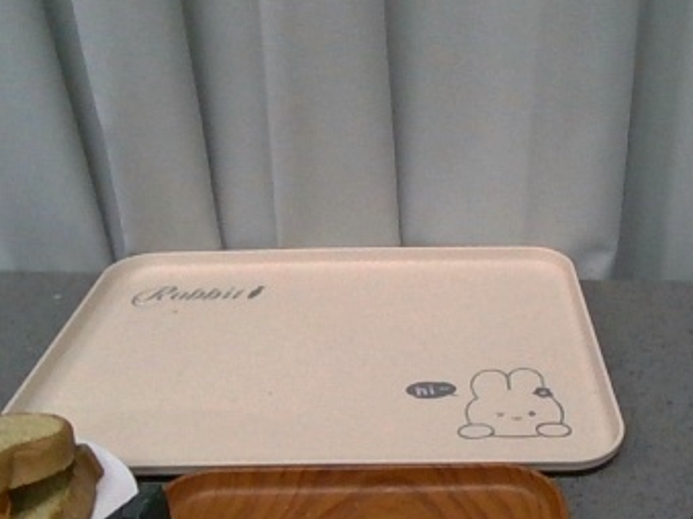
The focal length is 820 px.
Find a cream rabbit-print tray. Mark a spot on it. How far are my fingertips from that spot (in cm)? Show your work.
Where the fingertips would meet: at (488, 504), depth ≈ 10.0 cm
Cream rabbit-print tray: at (326, 354), depth ≈ 56.3 cm
Forward = object depth − fingertip depth = 56.3 − 10.0 = 46.3 cm
Right of the fingertips ≈ -7.6 cm
Down from the fingertips ≈ 0.0 cm
Total distance = √(forward² + right² + down²) = √(46.3² + (-7.6)² + 0.0²) = 46.9 cm
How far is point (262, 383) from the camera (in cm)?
53.5
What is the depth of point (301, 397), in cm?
52.2
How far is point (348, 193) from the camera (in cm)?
63.6
